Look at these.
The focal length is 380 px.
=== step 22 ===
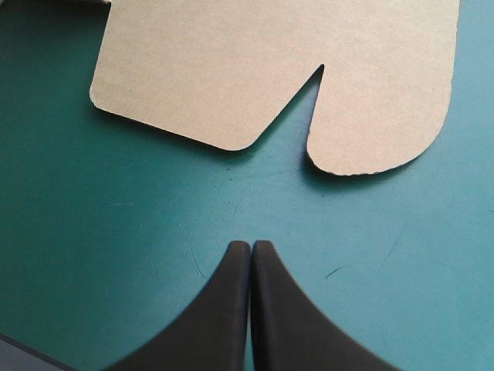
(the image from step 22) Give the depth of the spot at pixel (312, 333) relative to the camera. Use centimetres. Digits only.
7.1
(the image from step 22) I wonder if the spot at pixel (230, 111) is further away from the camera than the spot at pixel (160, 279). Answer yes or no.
Yes.
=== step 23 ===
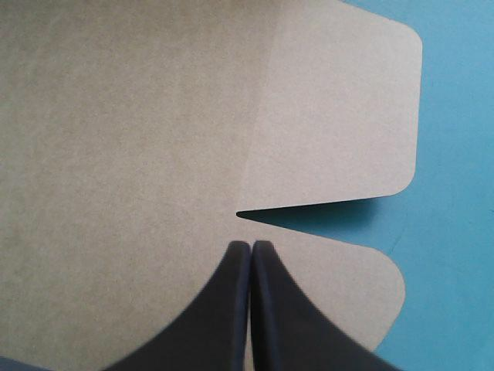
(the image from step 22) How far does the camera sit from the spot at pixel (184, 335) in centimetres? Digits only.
7.0
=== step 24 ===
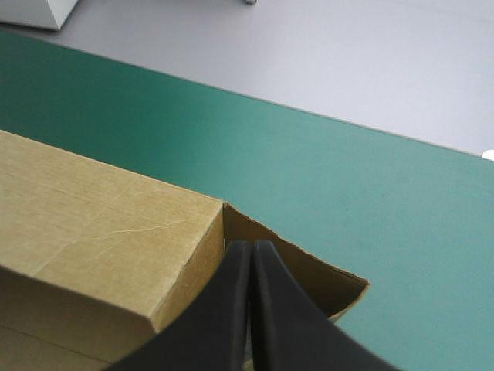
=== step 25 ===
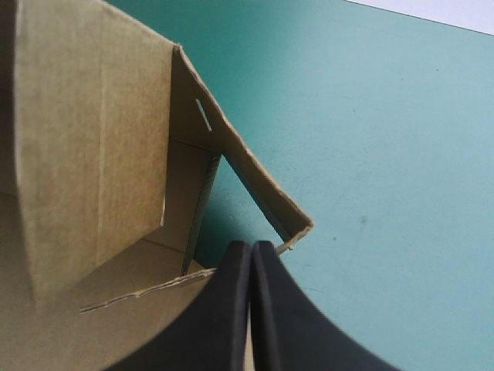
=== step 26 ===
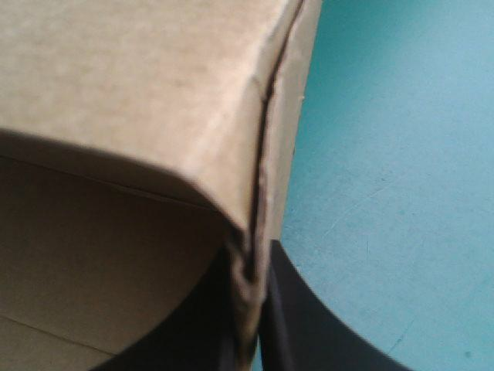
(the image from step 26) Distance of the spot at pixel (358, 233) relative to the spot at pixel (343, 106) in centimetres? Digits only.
11.1
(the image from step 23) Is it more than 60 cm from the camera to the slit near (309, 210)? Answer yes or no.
No.
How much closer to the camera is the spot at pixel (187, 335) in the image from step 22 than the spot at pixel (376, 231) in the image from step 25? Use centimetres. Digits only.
30.7
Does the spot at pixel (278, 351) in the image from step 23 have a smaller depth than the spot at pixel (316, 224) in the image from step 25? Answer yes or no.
Yes.
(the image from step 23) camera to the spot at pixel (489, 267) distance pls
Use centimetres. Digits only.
23.2
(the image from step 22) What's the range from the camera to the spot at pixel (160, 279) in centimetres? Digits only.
22.7
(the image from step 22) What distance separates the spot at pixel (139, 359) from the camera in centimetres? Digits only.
6.1
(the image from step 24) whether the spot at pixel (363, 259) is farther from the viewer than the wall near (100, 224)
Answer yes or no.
Yes.
